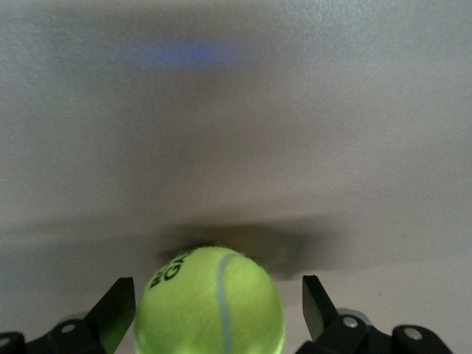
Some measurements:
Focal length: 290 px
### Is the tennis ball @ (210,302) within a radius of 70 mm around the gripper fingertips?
yes

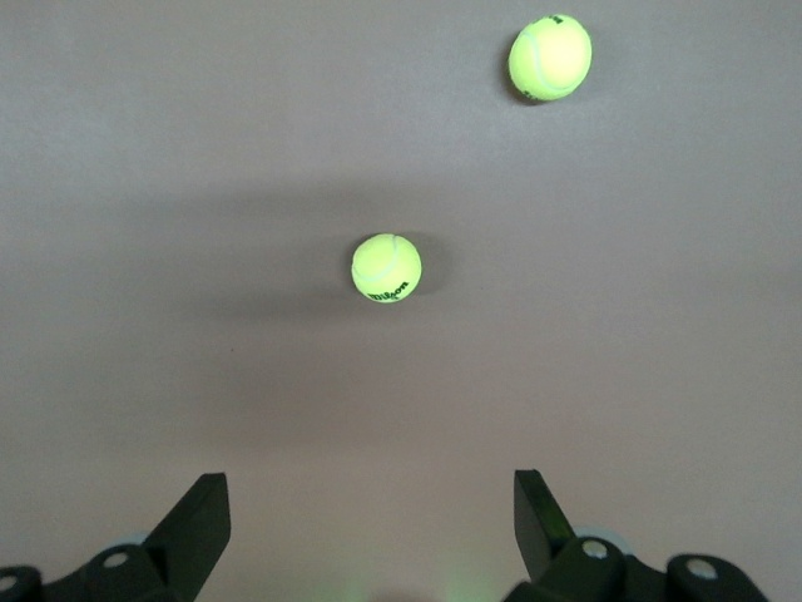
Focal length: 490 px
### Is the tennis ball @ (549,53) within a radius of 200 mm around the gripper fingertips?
no

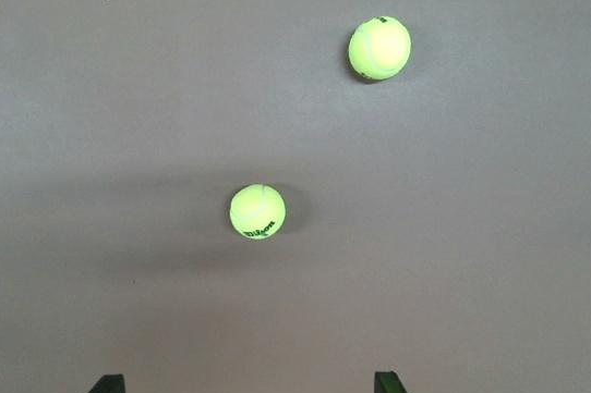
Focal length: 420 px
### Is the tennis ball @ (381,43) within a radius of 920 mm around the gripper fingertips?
yes

